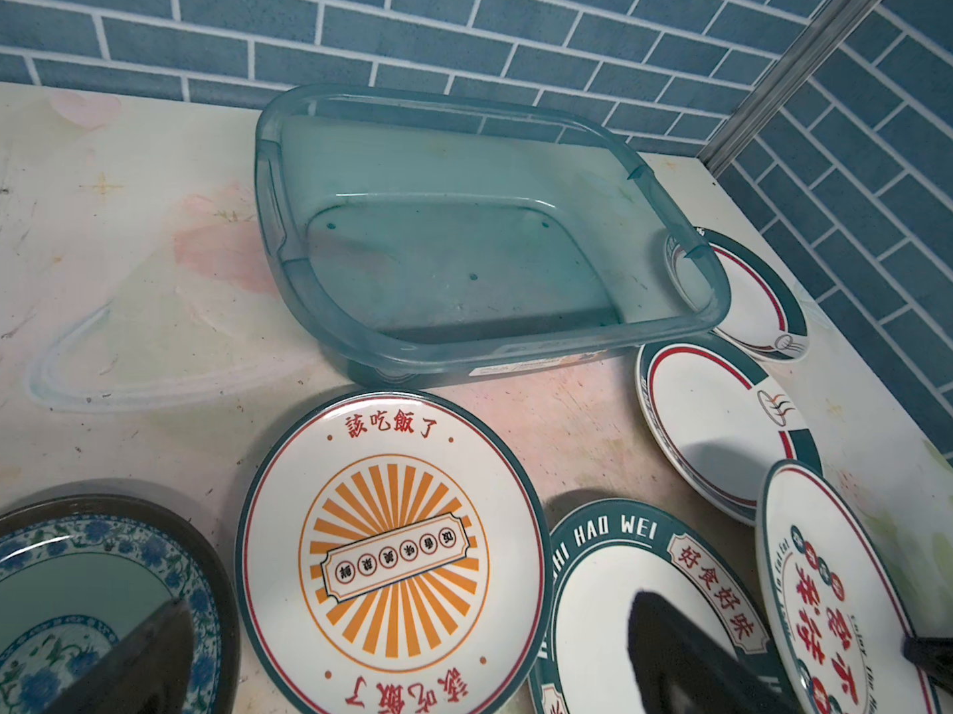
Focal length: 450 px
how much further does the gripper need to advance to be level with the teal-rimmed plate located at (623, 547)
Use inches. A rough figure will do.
6 in
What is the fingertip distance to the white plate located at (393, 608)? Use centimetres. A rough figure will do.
18 cm
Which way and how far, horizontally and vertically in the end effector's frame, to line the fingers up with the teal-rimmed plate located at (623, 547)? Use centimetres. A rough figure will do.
right: 15 cm, then down: 16 cm
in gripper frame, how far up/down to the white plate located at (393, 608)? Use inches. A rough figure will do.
down: 6 in
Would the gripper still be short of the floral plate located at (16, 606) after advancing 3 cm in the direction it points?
yes
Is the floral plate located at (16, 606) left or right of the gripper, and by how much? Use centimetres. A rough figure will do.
left: 19 cm
